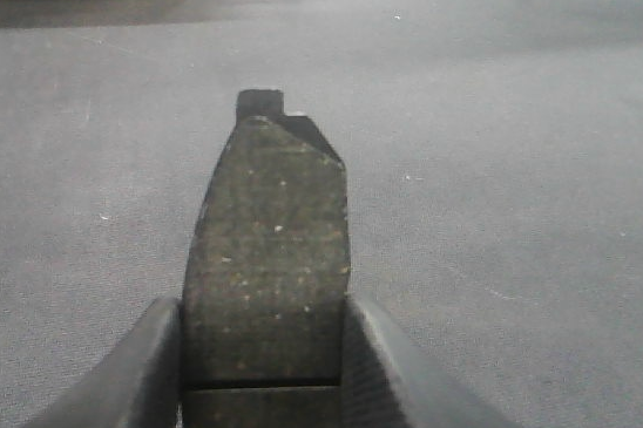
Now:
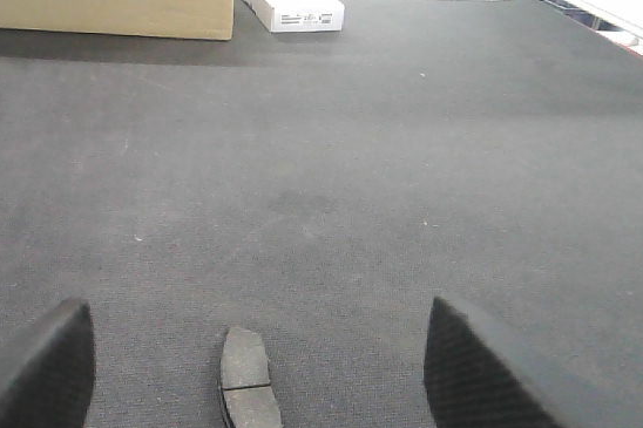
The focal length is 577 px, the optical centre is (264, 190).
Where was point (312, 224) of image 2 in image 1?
hidden
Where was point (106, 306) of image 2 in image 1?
[72, 293]
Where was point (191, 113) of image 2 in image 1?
[156, 76]
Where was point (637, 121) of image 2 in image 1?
[622, 51]
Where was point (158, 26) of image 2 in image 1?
out of view
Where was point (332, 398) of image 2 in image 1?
hidden
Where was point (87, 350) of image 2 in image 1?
on the gripper
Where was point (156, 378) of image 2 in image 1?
hidden
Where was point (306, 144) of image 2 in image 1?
hidden
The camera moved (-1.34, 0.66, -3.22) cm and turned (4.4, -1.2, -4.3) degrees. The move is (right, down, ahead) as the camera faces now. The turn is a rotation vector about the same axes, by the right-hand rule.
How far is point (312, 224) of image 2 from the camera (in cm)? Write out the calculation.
Match in image 1: hidden, so can't triangulate
Estimated depth ≈ 55.4 cm
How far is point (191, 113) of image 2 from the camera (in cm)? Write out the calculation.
Match in image 1: (156, 76)
Lens distortion: small
Corrected for the turn = (156, 76) rotated by (-4.4, 1.2, 4.3) degrees = (177, 115)
Parallax in x = 177 - 191 = -14 px
Pixels from centre = 177 - 264 = -87 px
Depth = (focal length * move right - pixels from centre * move ahead) / parallax = (577 * (-1.34) - (-87) * (-3.22)) / (-14) = (-773.18 - 280.14) / (-14) = -1053.32 / (-14) = 75.2 cm
